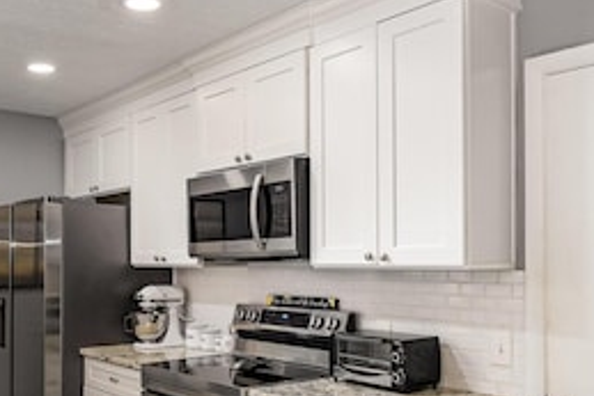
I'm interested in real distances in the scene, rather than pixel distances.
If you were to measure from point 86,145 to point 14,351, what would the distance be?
148cm

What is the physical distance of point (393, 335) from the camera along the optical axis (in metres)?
2.79

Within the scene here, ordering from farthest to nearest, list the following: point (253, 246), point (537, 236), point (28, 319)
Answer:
1. point (28, 319)
2. point (253, 246)
3. point (537, 236)

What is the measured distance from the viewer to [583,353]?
8.04 feet

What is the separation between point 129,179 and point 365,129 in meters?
1.86

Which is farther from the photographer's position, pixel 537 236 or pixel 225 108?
pixel 225 108

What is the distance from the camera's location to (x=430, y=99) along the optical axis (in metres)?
2.56

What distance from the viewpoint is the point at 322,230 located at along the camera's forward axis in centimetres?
289

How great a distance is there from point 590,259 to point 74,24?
2.24 metres

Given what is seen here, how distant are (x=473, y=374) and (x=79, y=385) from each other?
2201 millimetres

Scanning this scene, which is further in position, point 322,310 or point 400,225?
point 322,310

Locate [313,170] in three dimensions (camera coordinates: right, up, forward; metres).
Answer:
(0.05, 0.11, 2.95)

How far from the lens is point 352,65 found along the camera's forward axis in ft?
9.26

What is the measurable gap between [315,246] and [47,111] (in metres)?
2.59

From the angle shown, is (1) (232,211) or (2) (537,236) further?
(1) (232,211)

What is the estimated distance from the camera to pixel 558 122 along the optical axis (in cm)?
258

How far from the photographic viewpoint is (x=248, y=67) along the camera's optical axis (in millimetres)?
3263

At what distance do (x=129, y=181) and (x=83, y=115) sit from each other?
758mm

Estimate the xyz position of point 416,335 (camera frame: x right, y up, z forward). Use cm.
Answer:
(46, -56, 284)

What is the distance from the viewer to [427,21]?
8.48 feet

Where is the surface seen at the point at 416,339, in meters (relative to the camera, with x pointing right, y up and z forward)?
(0.44, -0.55, 2.67)

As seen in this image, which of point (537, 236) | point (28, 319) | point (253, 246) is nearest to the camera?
point (537, 236)

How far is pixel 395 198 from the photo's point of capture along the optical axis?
265 centimetres
